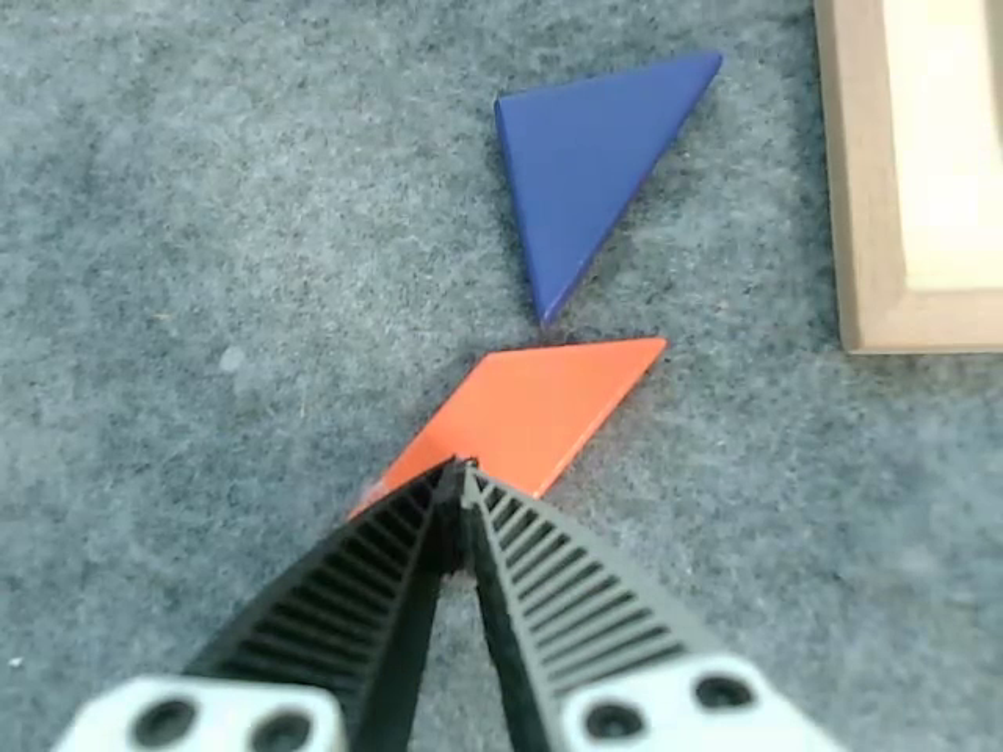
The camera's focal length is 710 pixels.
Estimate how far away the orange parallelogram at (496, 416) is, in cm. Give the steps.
Actual size ≈ 2.5 cm
Endpoints: (459, 385), (562, 472)
Size in pixels = √((562 - 459)² + (472 - 385)²) = 135 px
Depth = focal length × actual size / size in pixels = 710 × 2.5 / 135 = 13.1 cm
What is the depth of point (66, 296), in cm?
15.5
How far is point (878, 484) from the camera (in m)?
0.132
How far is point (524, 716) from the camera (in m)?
0.082
